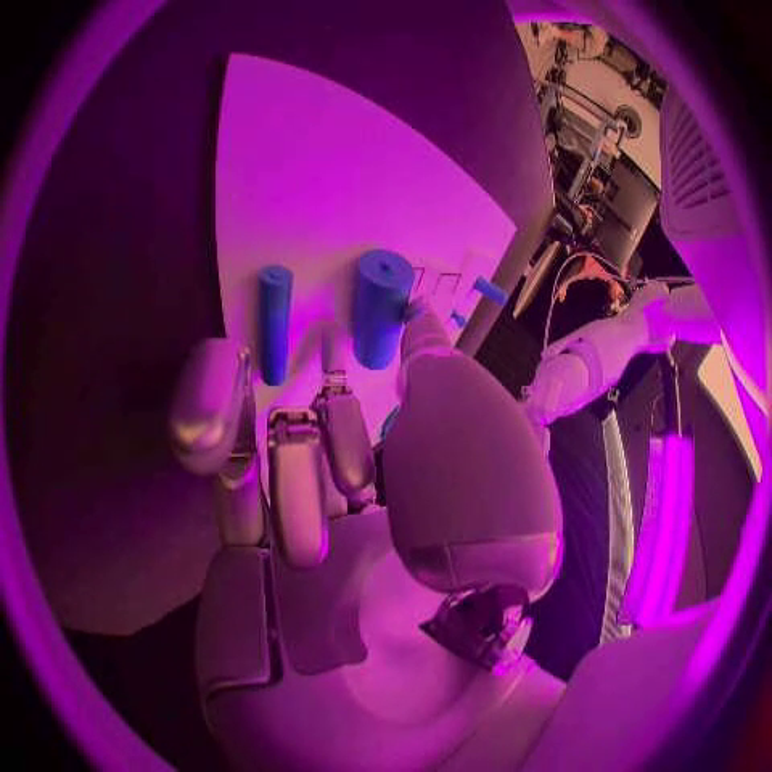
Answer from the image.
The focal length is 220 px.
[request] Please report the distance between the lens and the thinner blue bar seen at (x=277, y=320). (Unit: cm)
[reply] About 8.7 cm.
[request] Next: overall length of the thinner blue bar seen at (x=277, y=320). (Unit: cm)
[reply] Best guess, 4.9 cm.
